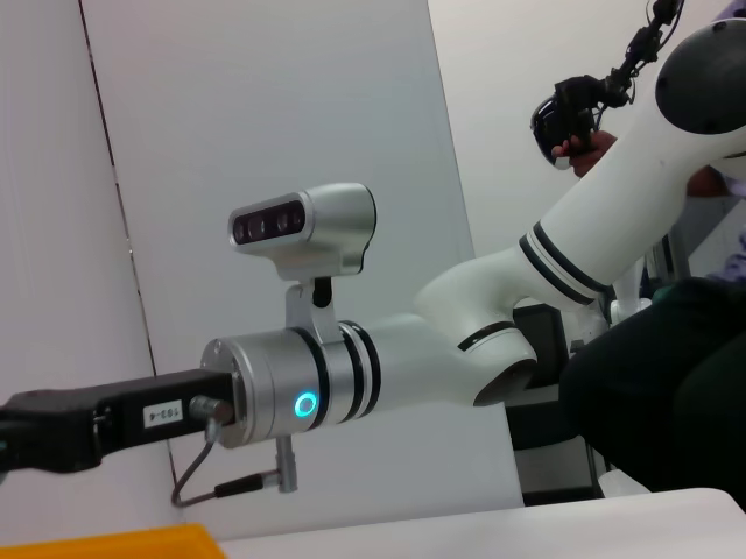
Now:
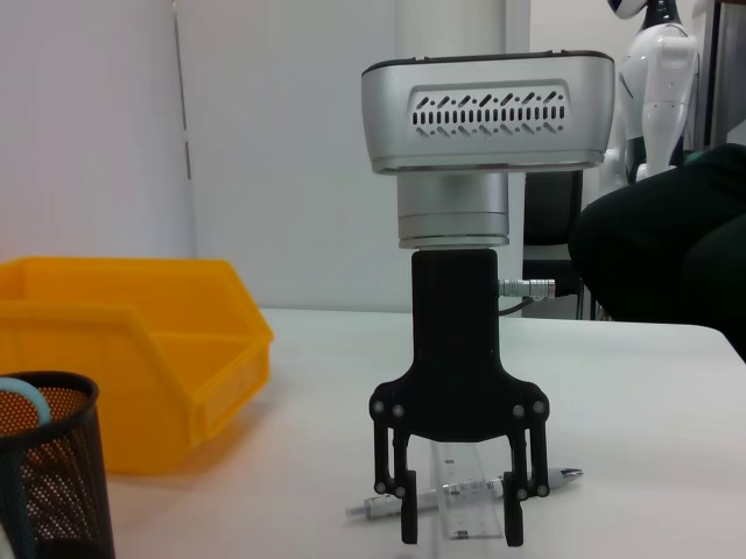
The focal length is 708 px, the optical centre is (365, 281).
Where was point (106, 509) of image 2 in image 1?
out of view
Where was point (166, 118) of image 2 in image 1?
[131, 359]
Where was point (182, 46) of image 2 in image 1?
[141, 286]
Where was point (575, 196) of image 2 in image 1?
[557, 332]
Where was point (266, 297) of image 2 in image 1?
[254, 524]
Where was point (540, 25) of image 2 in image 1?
[488, 183]
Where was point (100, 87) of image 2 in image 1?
[60, 349]
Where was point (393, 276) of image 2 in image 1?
[382, 480]
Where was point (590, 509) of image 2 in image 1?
out of view
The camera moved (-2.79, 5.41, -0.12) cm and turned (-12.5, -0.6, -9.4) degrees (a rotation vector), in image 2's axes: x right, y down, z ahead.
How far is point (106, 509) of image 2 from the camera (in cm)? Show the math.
Same point in image 1: out of view, so can't triangulate
Depth ≈ 34.7 cm
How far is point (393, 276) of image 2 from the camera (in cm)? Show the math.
Same point in image 1: (382, 480)
Lens distortion: small
With the camera's turn undone = (382, 480) rotated by (12.5, 0.6, 9.4) degrees = (370, 322)
Shift in y = 322 - 276 = 46 px
Pixels from centre = 322 - 281 = 41 px
Depth = (focal length * move down - pixels from centre * move ahead) / shift = (708 * 5.41 - 41 * (-0.12)) / 46 = (3830.28 - (-4.92)) / 46 = 3835.2 / 46 = 83.4 cm
